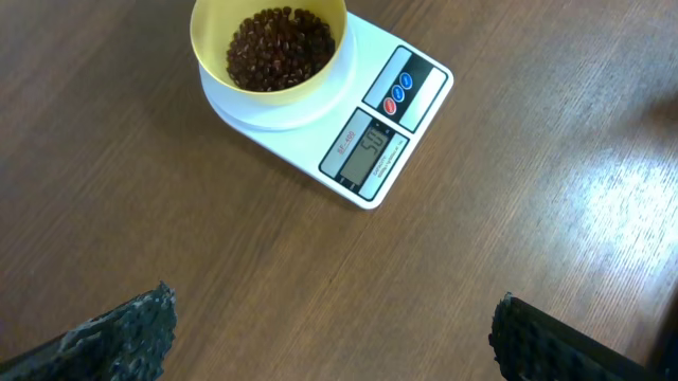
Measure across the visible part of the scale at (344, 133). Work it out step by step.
Physical span ~ 15.1 cm
Edge pixels: (278, 155), (362, 20)
Apparent span = sqrt((362 - 278)**2 + (155 - 20)**2) = 159 px
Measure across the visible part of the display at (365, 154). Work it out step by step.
Physical span ~ 5.0 cm
Edge pixels: (349, 179), (380, 132)
Apparent span = sqrt((380 - 349)**2 + (179 - 132)**2) = 56 px
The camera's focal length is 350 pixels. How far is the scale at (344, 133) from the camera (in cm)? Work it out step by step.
Depth = focal length * physical span / apparent span = 350 * 15.1 / 159 = 33.2 cm
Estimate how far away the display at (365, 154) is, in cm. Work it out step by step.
Depth = focal length * physical span / apparent span = 350 * 5.0 / 56 = 31.2 cm
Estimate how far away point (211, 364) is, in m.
0.290
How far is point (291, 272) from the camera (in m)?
0.303
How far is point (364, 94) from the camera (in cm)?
30.9
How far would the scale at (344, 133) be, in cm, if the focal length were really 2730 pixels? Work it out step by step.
Depth = focal length * physical span / apparent span = 2730 * 15.1 / 159 = 259.3 cm
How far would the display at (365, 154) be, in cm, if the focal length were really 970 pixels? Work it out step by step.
Depth = focal length * physical span / apparent span = 970 * 5.0 / 56 = 86.6 cm
